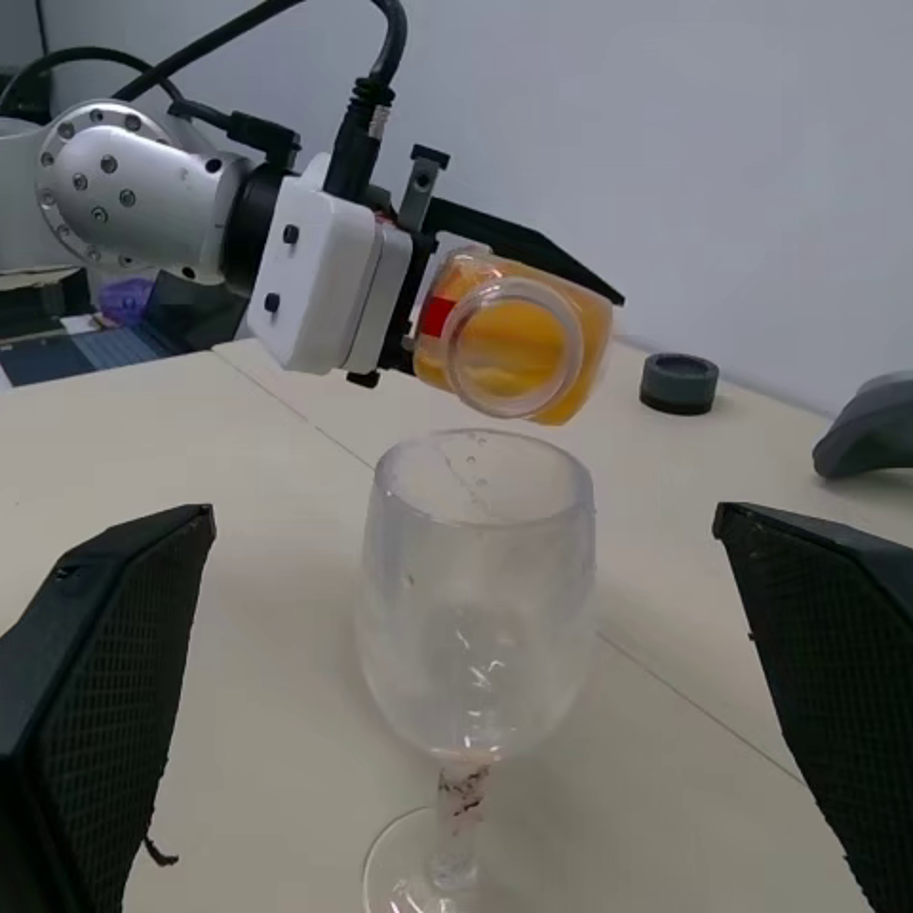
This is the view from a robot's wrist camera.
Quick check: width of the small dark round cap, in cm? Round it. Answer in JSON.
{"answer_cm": 6}

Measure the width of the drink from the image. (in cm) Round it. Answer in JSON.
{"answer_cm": 6}

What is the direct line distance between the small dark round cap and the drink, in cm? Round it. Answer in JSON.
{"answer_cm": 47}

